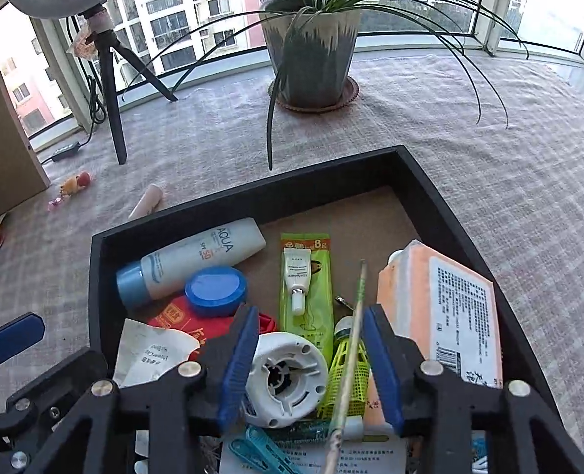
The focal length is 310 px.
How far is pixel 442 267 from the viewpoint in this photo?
6.74 inches

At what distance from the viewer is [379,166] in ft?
0.958

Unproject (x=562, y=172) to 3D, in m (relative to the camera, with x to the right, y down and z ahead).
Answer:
(0.410, -0.097, 0.323)

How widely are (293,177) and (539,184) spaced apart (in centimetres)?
33.7

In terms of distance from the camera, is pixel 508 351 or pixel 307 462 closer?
pixel 307 462

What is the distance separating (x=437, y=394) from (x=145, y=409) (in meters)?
0.074

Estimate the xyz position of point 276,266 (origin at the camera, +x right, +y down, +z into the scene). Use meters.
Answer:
(-0.014, 0.027, 0.276)

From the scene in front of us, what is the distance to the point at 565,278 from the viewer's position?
23.9 centimetres

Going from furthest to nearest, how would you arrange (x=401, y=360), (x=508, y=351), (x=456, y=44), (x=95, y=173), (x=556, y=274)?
(x=456, y=44) → (x=95, y=173) → (x=556, y=274) → (x=508, y=351) → (x=401, y=360)

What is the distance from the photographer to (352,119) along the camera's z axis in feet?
1.276

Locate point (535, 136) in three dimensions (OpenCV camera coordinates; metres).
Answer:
(0.399, -0.165, 0.366)

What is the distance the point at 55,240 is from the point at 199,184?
21.9 cm

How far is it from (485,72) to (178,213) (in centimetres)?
63.8

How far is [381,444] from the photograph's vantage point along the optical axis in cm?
15.8

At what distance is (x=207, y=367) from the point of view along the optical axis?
0.080 meters

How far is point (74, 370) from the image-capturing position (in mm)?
95

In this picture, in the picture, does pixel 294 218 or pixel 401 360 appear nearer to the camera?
pixel 401 360

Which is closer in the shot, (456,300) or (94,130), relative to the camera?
(456,300)

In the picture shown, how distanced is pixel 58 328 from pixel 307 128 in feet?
1.282

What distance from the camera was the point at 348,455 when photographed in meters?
0.157

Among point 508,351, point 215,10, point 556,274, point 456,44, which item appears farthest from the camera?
point 456,44

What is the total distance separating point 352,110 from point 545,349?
38.2cm

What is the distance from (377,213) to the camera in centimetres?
30.1
